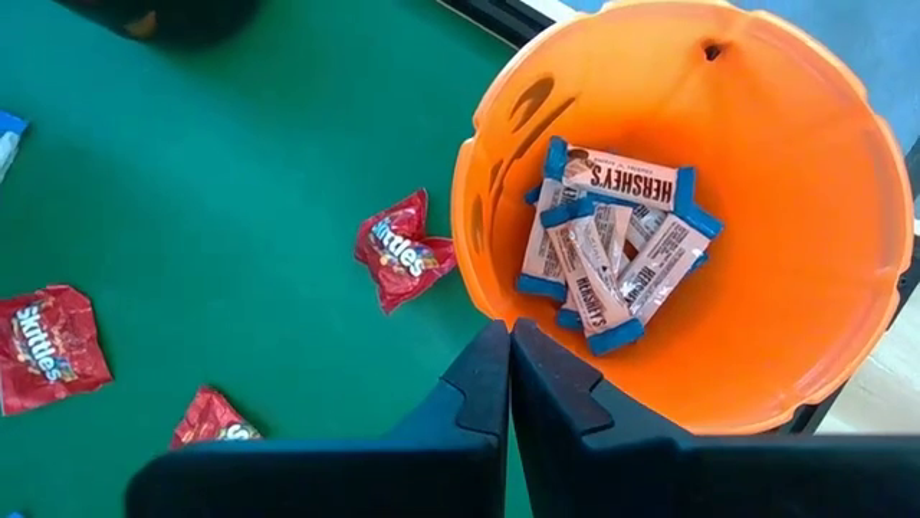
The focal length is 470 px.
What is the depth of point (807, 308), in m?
0.208
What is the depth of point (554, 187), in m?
0.293
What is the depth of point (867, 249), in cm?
18.7
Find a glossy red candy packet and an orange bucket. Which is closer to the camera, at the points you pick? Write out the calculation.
Glossy red candy packet: pixel (52, 360), depth ~ 32.3 cm
Orange bucket: pixel (682, 84), depth ~ 23.5 cm
Depths: 23.5 < 32.3
Answer: orange bucket
